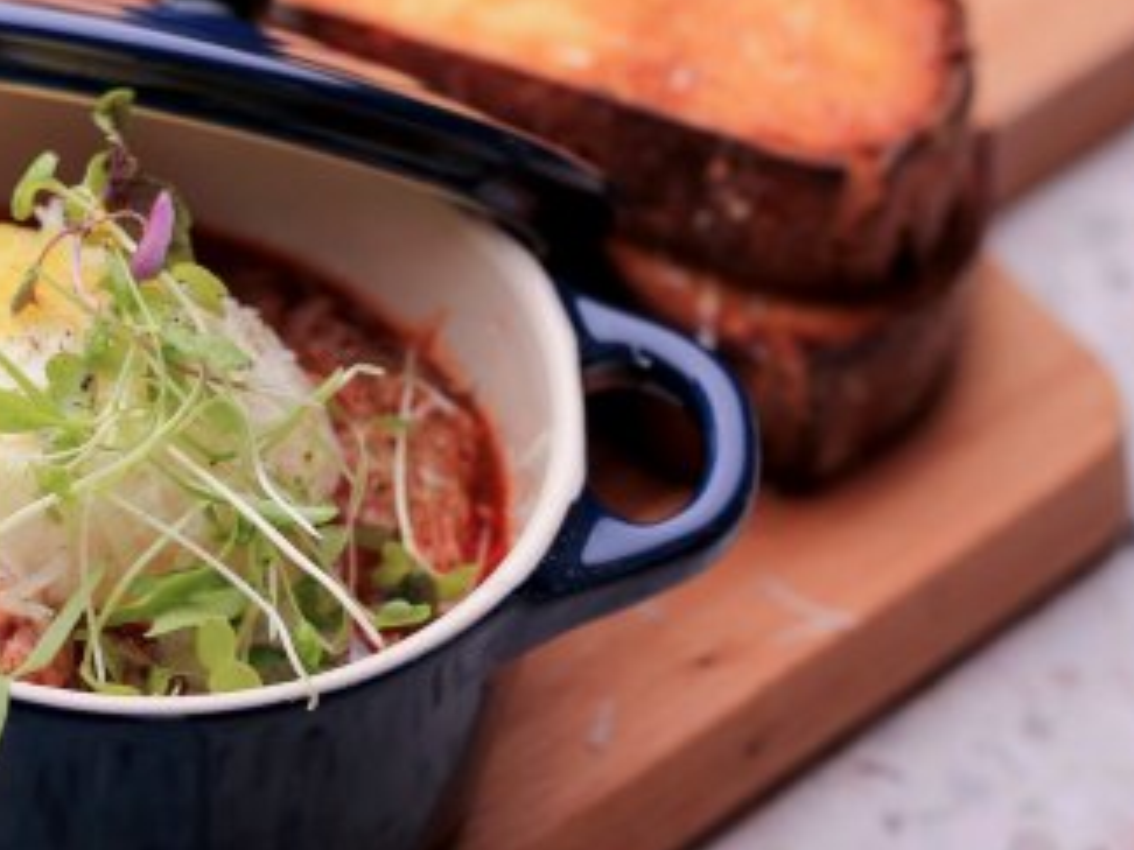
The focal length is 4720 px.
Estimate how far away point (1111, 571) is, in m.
0.606
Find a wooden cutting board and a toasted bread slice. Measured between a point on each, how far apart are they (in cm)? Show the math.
Wooden cutting board: at (558, 715), depth ≈ 55.6 cm
Toasted bread slice: at (813, 358), depth ≈ 57.2 cm
Offset in the image plane ≈ 5.3 cm
Depth offset = 57.2 - 55.6 = 1.6 cm
Total distance = √(offset in the image plane² + depth offset²) = √(5.3² + 1.6²) = 5.5 cm
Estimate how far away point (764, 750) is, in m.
0.565
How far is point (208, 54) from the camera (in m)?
0.503
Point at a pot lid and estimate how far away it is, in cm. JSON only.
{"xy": [194, 64], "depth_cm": 50.3}
